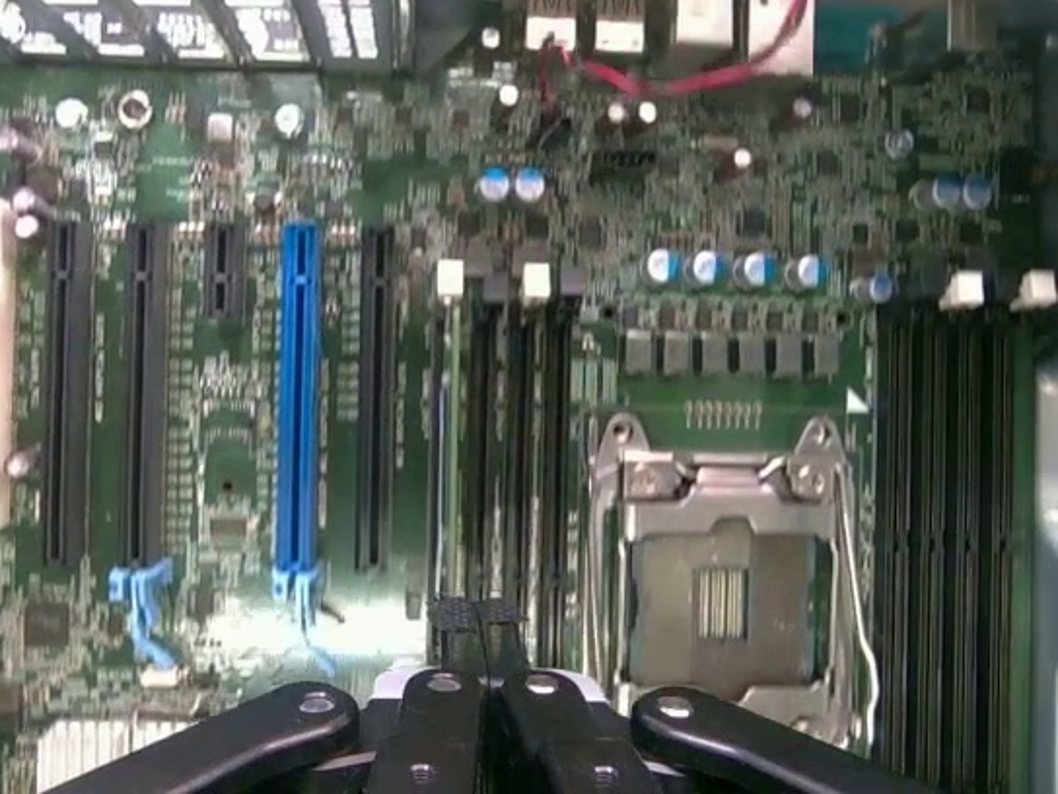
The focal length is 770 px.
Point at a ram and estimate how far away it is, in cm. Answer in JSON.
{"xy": [446, 446], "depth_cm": 18.2}
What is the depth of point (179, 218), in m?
0.207
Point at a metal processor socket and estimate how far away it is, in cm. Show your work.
Location: (720, 578)
Opposite edges: (584, 576), (858, 581)
Size in pixels = sqrt((858 - 584)**2 + (581 - 576)**2) = 274 px
Physical size ~ 7.5 cm
Depth = focal length * physical size / size in pixels = 770 * 7.5 / 274 = 21.1 cm
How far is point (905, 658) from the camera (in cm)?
21.1
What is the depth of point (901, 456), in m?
0.213
